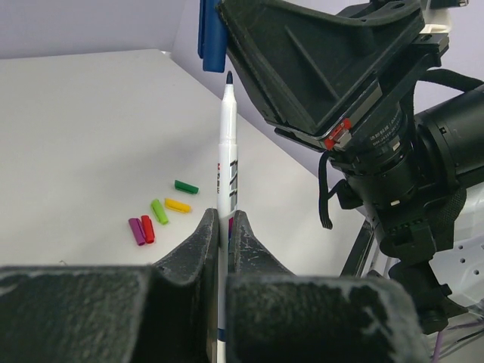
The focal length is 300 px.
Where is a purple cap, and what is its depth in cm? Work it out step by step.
Location: (134, 223)
Edges: (133, 217), (142, 245)
Size in the image = sqrt((142 - 133)^2 + (245 - 217)^2) = 29 px
Physical size ≈ 4.2 cm
Distance from the camera = focal length * physical size / size in the image = 300 * 4.2 / 29 = 43.4 cm
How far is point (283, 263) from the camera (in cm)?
48.3
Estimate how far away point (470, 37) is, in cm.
49.1
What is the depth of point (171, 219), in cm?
44.7
